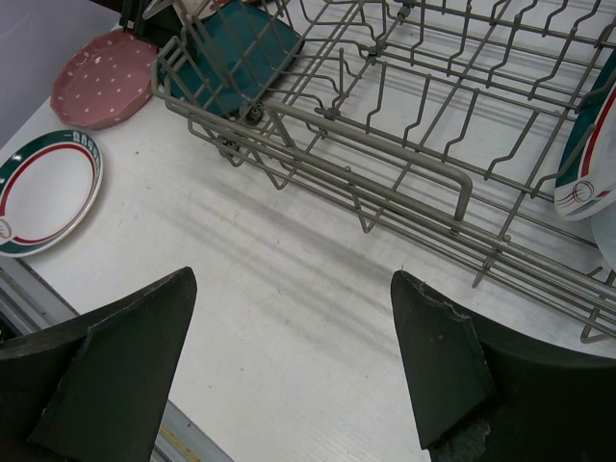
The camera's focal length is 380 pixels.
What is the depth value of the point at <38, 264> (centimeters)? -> It's 49.9 centimetres away.
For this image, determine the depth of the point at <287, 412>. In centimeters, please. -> Close to 35.7 centimetres.
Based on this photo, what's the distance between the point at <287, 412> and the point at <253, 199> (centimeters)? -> Around 23.9 centimetres.
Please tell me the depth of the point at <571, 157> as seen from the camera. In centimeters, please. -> I'd estimate 31.4 centimetres.
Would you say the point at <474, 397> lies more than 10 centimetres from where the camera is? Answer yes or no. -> no
